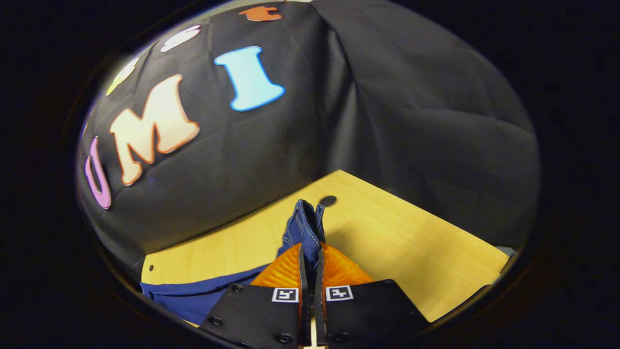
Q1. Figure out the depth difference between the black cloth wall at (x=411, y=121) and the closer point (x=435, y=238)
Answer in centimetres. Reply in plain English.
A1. 27.6cm.

